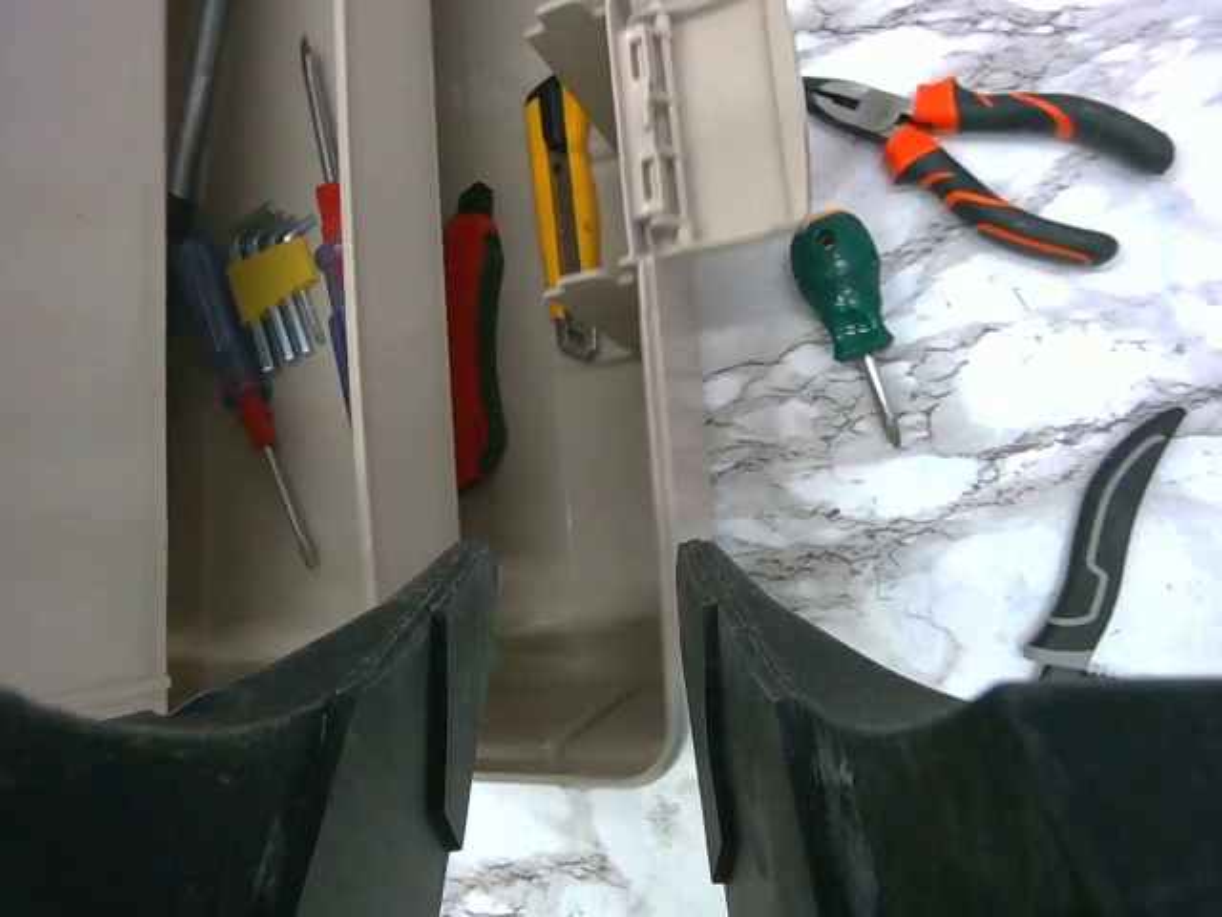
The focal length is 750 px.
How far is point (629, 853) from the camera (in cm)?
34.1
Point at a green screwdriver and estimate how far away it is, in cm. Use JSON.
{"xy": [833, 256], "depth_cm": 29.4}
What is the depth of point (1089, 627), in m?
0.269
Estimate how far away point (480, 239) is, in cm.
36.4
